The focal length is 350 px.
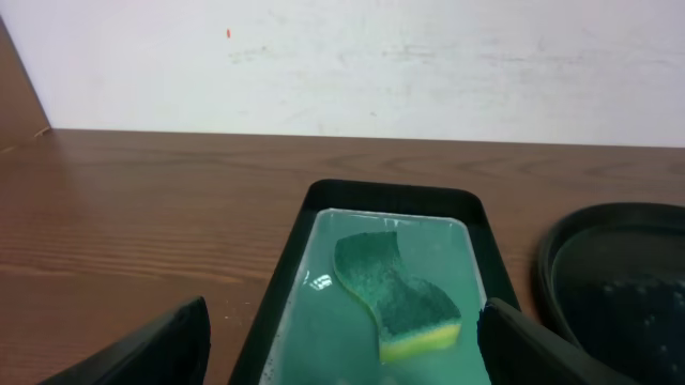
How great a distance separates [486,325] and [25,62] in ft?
2.586

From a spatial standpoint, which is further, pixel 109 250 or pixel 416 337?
pixel 109 250

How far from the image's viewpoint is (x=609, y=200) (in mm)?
454

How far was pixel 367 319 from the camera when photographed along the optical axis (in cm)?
28.5

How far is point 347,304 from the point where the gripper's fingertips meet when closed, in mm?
212

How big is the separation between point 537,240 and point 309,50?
41.3 centimetres

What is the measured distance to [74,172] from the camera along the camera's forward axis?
1.621ft

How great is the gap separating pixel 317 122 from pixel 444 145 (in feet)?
0.726

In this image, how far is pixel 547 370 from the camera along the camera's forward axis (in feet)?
0.213

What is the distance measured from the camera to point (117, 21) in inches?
21.06

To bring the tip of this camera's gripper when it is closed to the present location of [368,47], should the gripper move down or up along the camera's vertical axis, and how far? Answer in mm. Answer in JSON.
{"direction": "up", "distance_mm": 257}

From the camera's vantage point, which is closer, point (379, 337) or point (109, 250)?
point (379, 337)

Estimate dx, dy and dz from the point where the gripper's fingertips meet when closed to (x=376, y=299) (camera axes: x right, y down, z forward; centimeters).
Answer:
(2.5, 5.0, 17.7)

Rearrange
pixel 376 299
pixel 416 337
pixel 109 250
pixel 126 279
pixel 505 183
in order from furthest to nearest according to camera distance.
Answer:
pixel 505 183
pixel 109 250
pixel 126 279
pixel 376 299
pixel 416 337

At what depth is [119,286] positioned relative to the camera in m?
0.314

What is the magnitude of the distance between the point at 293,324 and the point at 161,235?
0.196m

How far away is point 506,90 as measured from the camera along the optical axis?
1.833ft

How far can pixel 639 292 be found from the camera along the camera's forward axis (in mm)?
313

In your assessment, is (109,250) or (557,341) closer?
(557,341)

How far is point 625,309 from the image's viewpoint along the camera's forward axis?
0.296 m

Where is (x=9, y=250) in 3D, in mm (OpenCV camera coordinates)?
(-344, 59, 352)

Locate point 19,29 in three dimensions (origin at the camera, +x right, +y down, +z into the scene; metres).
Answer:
(-0.517, -0.260, 0.549)

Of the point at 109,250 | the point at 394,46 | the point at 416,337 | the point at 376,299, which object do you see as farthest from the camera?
the point at 394,46

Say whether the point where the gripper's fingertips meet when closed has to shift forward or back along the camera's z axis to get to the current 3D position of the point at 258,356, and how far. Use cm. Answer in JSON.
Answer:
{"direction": "forward", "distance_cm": 15.2}

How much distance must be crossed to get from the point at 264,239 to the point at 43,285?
0.202 metres

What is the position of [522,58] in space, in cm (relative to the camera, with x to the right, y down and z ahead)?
(27.3, -20.8, 53.2)

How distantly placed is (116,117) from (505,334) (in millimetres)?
720
